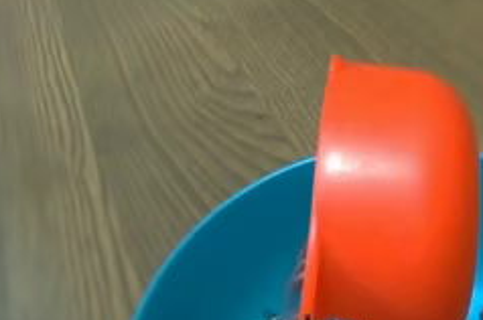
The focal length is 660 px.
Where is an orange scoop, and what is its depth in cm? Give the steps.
Pixel: (394, 201)
Opposite edges: (313, 209), (478, 227)
Apparent size = √((478 − 313)² + (227 − 209)²) = 166 px
Real size ≈ 3.2 cm
Depth = focal length × real size ÷ apparent size = 660 × 3.2 ÷ 166 = 12.7 cm
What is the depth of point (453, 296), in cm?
12.0
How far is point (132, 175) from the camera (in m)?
0.444
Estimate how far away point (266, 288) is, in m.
0.277
